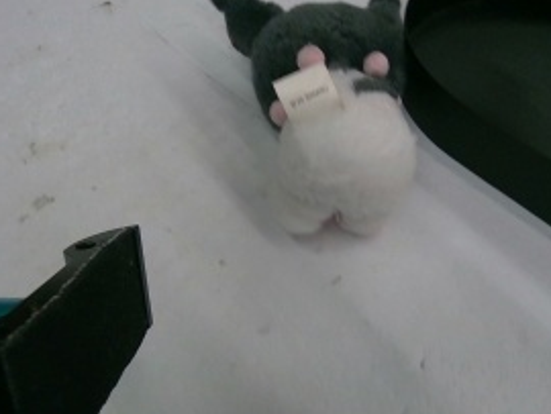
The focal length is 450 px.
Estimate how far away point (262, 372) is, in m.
0.151
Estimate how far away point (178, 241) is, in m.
0.177
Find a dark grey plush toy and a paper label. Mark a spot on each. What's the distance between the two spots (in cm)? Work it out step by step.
Dark grey plush toy: pixel (349, 35), depth ≈ 16.7 cm
Paper label: pixel (305, 88), depth ≈ 13.9 cm
Difference across the image ≈ 3.3 cm
Depth difference = 16.7 - 13.9 = 2.8 cm
Distance = √(difference across the image² + depth difference²) = √(3.3² + 2.8²) = 4.3 cm
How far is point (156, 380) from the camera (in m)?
0.148
